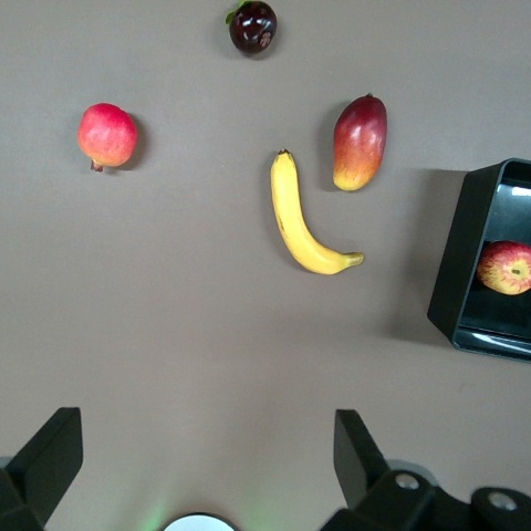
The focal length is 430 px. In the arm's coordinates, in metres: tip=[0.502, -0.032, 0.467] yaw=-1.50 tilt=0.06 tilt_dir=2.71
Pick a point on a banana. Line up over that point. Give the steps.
Banana: at (318, 259)
Going straight down, the gripper lands at: (236, 268)
Gap right in the picture: about 0.112 m
Gap up in the picture: about 0.016 m
Picture right, in the arm's axes = (cos(yaw), sin(yaw)) = (cos(-1.50), sin(-1.50)) = (0.071, -0.997)
Picture up, in the arm's axes = (-sin(yaw), cos(yaw)) = (0.997, 0.071)
Move = gap right * picture right + gap up * picture up = 0.112 * (0.071, -0.997) + 0.016 * (0.997, 0.071) = (0.024, -0.111) m
Goal = tip + move = (0.502, -0.032) + (0.024, -0.111) = (0.526, -0.143) m
Distance to move = sqrt(0.024^2 + (-0.111)^2) = 0.114 m
Lined up to begin with (within 0.02 m)? 0.114 >= 0.02, so no
